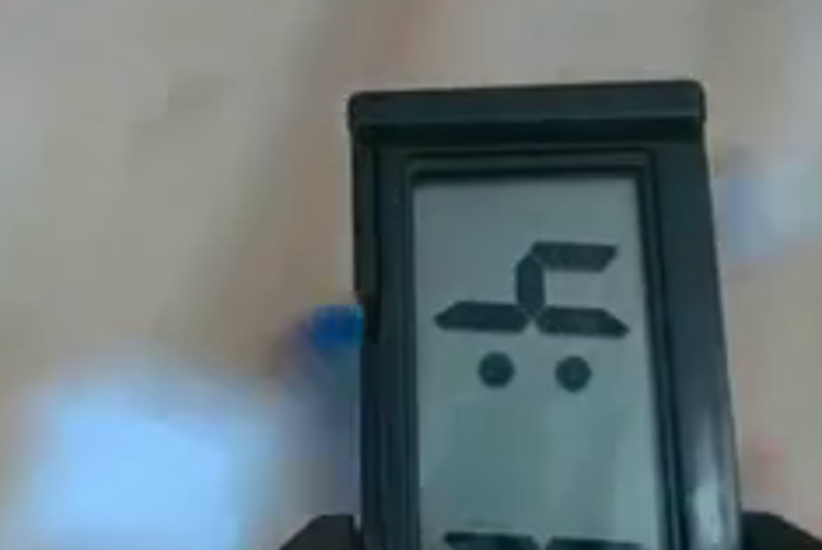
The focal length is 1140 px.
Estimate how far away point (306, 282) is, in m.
0.293
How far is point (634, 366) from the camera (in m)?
0.102
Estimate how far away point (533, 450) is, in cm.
9.9
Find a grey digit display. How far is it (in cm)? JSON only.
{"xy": [547, 397], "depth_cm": 10.0}
